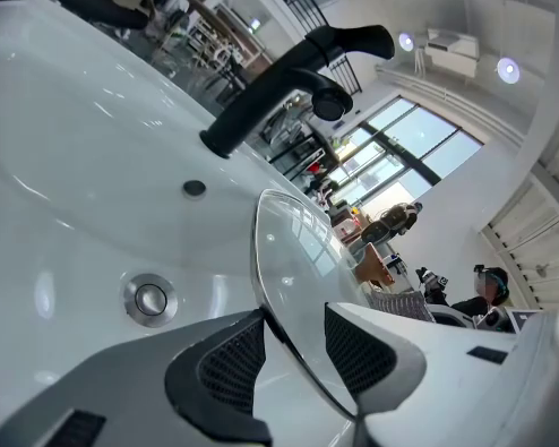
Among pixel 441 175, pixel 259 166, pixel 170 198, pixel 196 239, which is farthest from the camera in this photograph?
pixel 441 175

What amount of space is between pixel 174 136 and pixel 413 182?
4543mm

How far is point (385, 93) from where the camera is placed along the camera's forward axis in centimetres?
405.0

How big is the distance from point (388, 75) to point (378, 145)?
288.1 centimetres

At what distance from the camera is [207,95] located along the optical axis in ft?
6.625

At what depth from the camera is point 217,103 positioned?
214.6 centimetres

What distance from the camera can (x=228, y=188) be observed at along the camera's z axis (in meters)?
0.176

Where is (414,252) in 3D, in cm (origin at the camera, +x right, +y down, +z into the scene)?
(260.4, 58.4, 268.8)

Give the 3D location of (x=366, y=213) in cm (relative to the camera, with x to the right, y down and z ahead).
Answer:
(201.7, -24.0, 366.3)

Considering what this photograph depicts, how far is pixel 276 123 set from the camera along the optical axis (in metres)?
2.919

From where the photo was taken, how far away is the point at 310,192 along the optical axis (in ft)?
11.723

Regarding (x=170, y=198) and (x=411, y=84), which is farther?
(x=411, y=84)

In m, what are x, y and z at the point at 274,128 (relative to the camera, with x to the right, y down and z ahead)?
(-0.120, -1.791, 2.964)

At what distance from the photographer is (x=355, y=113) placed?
4530 mm

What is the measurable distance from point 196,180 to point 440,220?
13.116ft

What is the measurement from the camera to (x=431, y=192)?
2.736 meters

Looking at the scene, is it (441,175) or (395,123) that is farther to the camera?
(395,123)

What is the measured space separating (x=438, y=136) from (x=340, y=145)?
3.720 metres

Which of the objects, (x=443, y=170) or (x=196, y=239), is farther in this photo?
(x=443, y=170)

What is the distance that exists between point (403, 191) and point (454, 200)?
1157 millimetres

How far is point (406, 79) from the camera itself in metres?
3.359

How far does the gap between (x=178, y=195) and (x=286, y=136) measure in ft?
12.430

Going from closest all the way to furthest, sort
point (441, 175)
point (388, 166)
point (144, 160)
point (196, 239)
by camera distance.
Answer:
point (144, 160)
point (196, 239)
point (441, 175)
point (388, 166)
